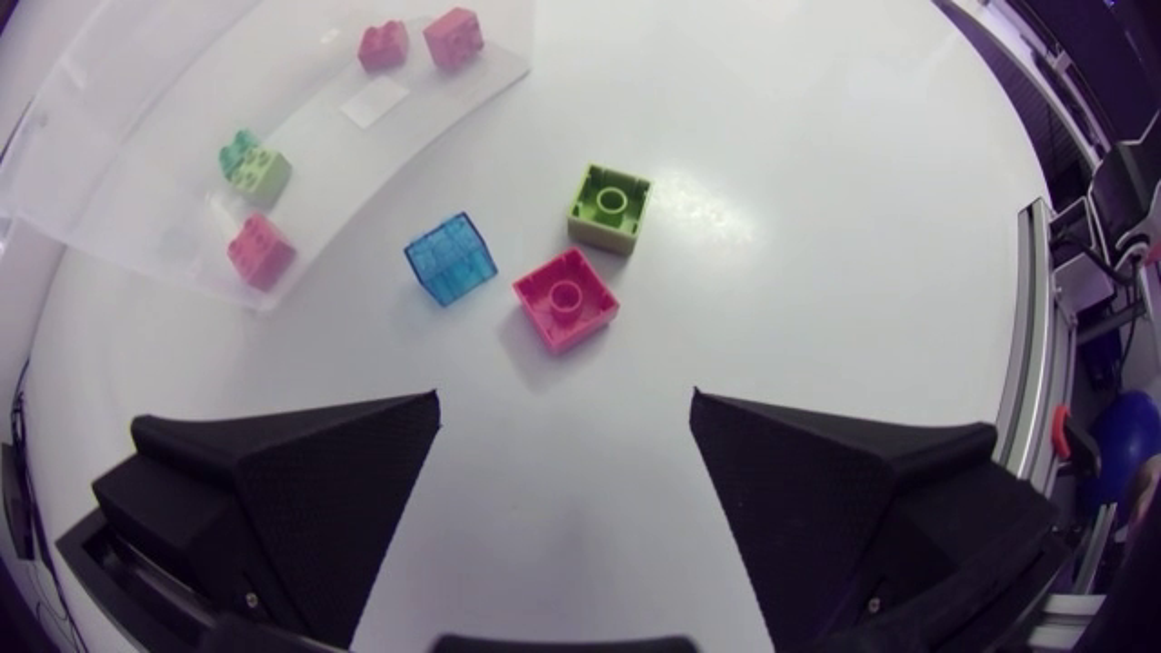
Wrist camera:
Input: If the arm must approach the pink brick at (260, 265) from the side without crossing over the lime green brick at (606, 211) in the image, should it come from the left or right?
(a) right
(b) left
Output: (b)
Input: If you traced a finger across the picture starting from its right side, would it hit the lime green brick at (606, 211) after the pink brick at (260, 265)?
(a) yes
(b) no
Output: (b)
